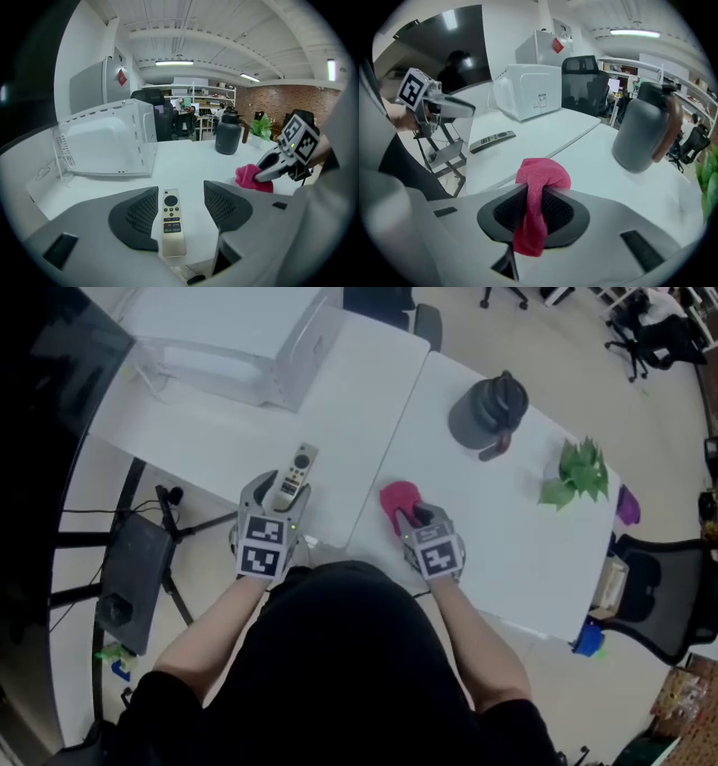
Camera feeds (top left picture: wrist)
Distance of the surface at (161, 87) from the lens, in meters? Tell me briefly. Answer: The estimated depth of the surface at (161, 87) from the camera is 2.767 meters.
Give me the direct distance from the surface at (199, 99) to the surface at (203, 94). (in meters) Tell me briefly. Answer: distance from the surface at (199, 99) to the surface at (203, 94) is roughly 0.311 meters
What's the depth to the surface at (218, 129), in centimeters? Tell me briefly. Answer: The surface at (218, 129) is at a depth of 44.4 centimeters.
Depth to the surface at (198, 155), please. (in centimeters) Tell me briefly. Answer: The estimated depth of the surface at (198, 155) from the camera is 43.3 centimeters.
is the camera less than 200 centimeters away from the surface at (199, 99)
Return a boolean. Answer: False
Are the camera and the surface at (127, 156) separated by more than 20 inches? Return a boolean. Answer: False
